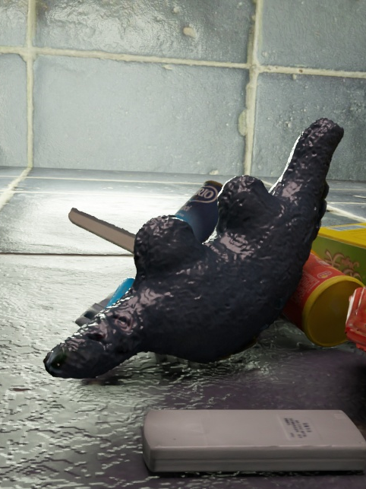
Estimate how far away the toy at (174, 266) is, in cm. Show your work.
Edges: (44, 363), (328, 192)
True size ~ 28.3 cm
Size in the image = sqrt((328 - 44)**2 + (363 - 192)**2) = 332 px
Focal length ~ 700 px
Depth = focal length * true size / size in the image = 700 * 28.3 / 332 = 59.7 cm
